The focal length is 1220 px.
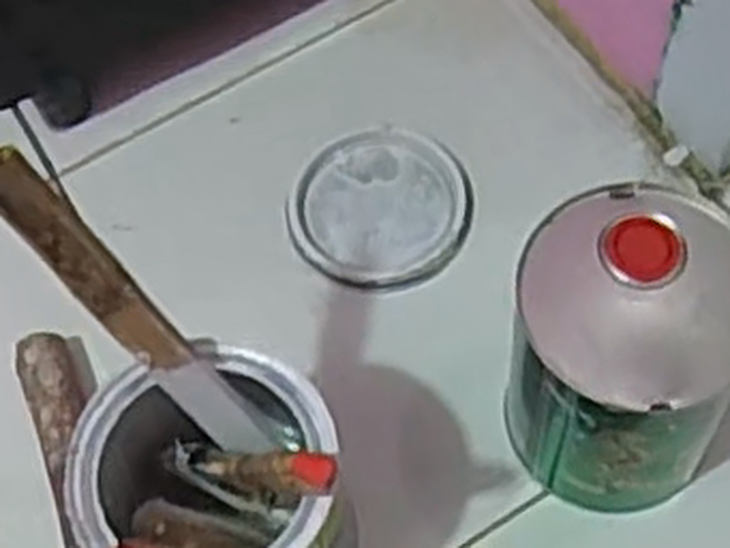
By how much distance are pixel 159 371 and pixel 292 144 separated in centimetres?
23.3

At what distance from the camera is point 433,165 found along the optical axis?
0.67 metres

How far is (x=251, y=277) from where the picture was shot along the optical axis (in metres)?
0.69

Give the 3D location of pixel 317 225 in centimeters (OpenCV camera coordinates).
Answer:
(-2.5, -2.6, 65.6)

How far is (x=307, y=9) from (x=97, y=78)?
13.3cm

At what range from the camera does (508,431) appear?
1.966ft

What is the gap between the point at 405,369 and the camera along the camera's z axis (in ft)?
2.04

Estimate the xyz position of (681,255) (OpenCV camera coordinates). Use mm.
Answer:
(127, -7, 489)

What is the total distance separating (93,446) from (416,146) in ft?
0.88

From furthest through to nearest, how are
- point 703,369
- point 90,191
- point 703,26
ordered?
point 90,191, point 703,26, point 703,369

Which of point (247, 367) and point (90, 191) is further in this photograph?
point (90, 191)

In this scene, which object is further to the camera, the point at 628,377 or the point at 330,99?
the point at 330,99

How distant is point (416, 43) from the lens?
691mm

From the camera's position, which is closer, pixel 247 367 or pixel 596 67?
pixel 247 367

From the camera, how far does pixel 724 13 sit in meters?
0.57

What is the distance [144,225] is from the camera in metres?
0.68

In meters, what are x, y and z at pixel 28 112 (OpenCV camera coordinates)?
(-0.193, -0.093, 0.699)

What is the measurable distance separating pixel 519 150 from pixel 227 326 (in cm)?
19.1

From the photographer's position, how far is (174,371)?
491 millimetres

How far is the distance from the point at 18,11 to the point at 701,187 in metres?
0.37

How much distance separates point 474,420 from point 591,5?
0.25 m

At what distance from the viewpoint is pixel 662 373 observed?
0.47m

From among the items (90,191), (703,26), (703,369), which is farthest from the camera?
(90,191)
